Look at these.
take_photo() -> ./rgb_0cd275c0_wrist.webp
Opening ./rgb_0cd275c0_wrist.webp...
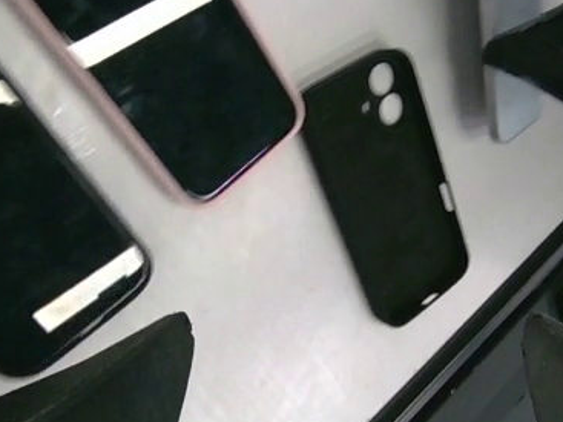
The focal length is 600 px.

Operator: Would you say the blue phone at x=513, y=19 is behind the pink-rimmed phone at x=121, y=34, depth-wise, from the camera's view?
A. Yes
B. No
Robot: A
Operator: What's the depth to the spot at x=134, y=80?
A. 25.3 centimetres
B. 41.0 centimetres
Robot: A
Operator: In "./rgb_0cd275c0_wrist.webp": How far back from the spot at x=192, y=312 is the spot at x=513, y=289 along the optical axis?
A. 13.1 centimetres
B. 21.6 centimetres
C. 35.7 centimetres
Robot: A
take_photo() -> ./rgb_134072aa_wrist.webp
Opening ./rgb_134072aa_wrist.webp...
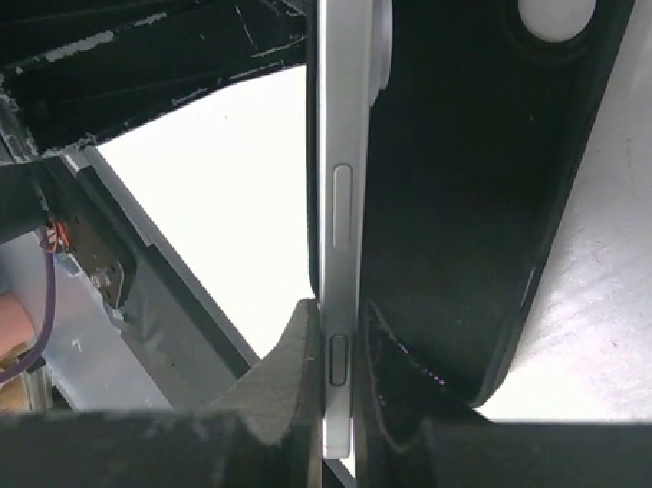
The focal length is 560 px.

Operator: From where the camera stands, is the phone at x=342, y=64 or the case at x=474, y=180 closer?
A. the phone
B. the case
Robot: A
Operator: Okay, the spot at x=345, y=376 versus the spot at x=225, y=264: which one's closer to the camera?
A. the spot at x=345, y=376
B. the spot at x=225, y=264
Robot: A
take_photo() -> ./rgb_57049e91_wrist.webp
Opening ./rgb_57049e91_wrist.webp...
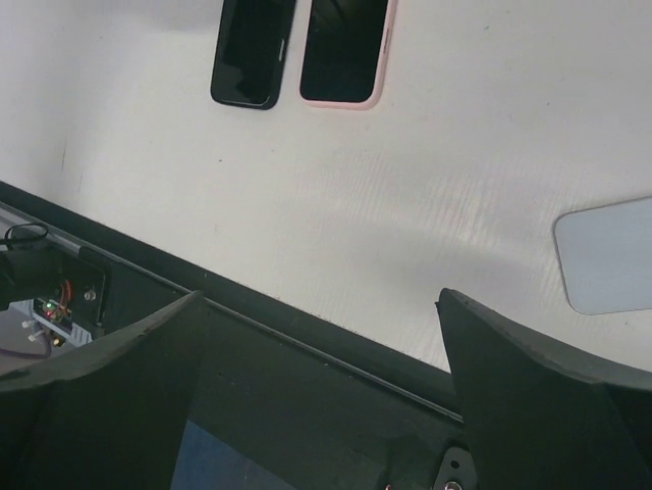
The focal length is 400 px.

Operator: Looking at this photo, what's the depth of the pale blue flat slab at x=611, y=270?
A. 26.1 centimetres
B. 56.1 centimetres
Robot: A
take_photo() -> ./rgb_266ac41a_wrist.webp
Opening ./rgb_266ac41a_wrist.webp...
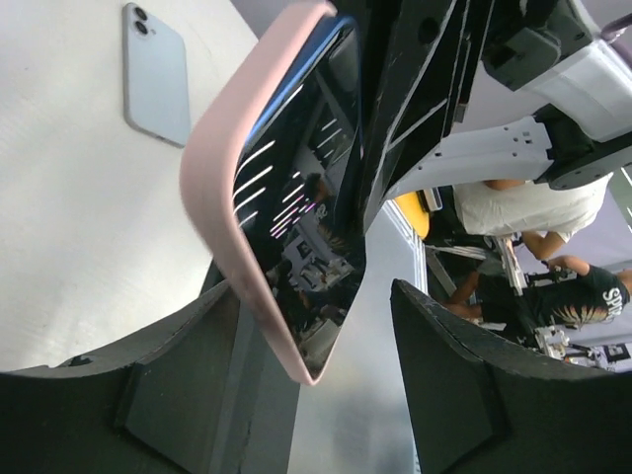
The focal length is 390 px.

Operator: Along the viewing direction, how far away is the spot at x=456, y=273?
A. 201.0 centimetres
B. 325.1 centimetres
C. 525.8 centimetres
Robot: B
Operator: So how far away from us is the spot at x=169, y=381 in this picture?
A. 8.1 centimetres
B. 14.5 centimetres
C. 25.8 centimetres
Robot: A
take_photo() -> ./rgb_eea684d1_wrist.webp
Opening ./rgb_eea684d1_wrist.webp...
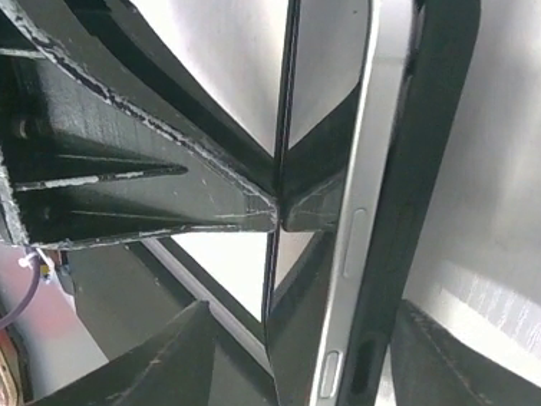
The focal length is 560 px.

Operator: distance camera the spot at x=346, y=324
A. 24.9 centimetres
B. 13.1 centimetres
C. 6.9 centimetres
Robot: B
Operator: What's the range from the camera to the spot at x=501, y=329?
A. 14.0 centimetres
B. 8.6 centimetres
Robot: A
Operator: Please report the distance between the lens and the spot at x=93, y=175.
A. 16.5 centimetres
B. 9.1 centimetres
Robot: A
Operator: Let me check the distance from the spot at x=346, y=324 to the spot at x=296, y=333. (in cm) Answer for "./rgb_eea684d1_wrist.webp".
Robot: 2.7 centimetres
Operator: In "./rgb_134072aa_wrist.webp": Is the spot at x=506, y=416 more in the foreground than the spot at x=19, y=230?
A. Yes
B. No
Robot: A
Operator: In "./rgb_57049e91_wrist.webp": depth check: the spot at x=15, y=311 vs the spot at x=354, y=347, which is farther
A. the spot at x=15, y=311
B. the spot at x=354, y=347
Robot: A
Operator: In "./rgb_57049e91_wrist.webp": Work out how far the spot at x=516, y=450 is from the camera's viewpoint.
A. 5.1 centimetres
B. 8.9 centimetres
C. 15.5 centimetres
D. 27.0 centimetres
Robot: B
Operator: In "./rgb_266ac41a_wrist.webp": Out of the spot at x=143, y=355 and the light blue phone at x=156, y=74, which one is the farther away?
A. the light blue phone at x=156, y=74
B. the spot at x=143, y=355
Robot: A
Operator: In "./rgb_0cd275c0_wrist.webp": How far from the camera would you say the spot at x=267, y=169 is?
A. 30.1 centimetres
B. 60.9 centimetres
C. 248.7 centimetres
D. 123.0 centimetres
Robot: A
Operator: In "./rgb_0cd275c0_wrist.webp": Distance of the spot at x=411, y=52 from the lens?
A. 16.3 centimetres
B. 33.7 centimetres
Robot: B
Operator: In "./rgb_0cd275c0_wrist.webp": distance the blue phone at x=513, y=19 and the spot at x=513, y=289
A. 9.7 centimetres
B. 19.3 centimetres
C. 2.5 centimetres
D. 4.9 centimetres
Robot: B
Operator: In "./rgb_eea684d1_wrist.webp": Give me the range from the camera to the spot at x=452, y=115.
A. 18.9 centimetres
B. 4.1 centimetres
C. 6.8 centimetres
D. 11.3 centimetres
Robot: D
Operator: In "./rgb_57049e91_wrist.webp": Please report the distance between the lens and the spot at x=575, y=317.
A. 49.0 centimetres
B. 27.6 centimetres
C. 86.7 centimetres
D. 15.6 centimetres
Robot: B
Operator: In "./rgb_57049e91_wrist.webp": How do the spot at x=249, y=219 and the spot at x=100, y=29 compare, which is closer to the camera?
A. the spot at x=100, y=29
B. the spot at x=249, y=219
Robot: B
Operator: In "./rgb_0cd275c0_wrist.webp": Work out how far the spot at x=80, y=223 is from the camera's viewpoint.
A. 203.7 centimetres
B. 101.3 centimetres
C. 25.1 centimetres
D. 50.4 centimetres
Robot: C
